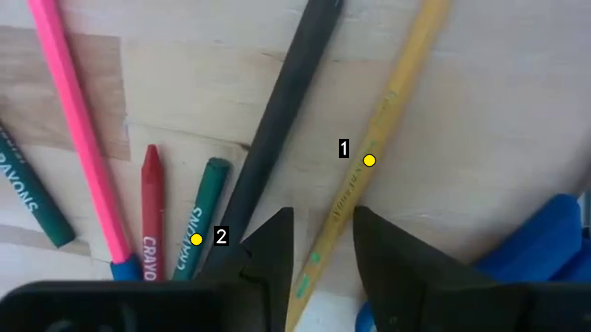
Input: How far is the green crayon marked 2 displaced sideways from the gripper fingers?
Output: left 1.9 inches
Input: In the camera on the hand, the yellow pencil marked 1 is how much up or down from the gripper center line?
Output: up 0.9 inches
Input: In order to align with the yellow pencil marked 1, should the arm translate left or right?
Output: right
